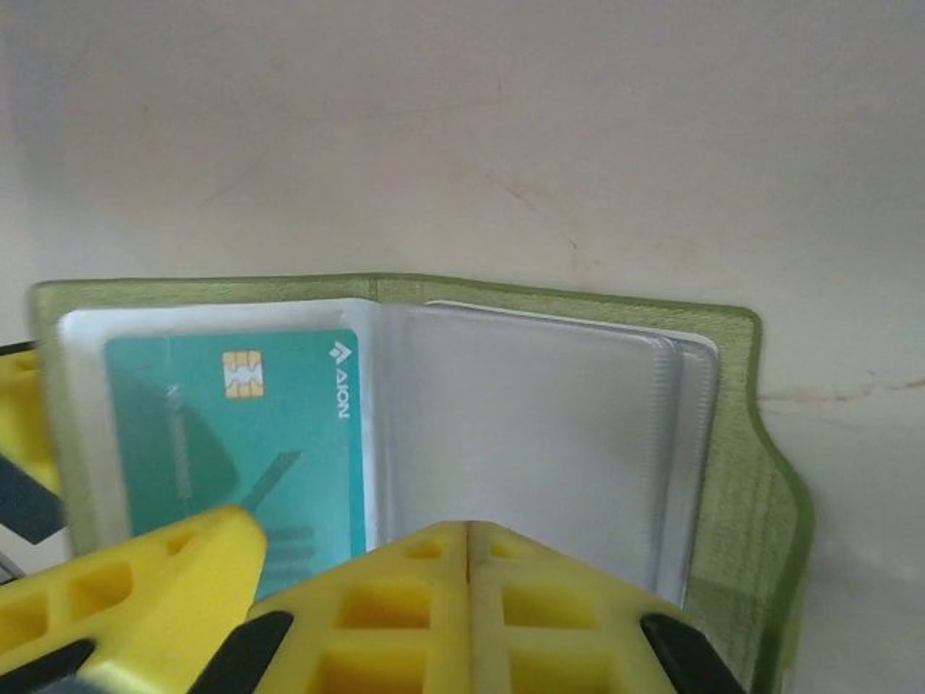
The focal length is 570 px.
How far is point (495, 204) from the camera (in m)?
0.12
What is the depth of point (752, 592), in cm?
10.8
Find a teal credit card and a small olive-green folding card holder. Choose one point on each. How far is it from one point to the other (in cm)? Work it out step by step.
Teal credit card: at (233, 418), depth ≈ 12.8 cm
Small olive-green folding card holder: at (753, 538), depth ≈ 10.7 cm
Offset across the image ≈ 10.9 cm
Depth offset = 12.8 − 10.7 = 2.1 cm
Distance = √(offset across the image² + depth offset²) = √(10.9² + 2.1²) = 11.1 cm
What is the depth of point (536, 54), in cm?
11.2
